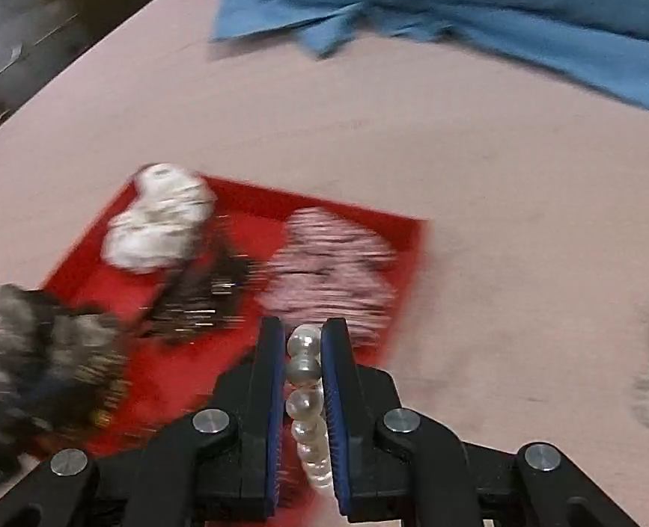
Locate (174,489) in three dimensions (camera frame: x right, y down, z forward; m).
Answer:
(-0.023, 0.037, 0.064)

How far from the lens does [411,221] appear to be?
0.915 feet

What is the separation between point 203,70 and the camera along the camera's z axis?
0.512 metres

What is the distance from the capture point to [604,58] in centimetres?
37.5

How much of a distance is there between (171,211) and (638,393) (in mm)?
327

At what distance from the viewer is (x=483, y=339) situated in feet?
0.858

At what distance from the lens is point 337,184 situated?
358mm

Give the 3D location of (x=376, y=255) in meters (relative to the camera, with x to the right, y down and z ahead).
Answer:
(0.032, -0.005, 0.285)

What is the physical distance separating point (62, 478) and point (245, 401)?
1.58 inches

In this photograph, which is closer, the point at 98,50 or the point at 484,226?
the point at 484,226

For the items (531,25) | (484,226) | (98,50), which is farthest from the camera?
(98,50)

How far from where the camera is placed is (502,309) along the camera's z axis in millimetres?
271

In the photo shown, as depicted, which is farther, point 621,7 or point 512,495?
point 621,7

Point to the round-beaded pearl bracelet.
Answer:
[308,404]

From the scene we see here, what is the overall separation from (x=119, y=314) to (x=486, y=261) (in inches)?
10.14

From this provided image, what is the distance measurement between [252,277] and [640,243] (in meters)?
0.273

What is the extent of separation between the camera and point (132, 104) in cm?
49.8

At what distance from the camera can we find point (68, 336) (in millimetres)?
249
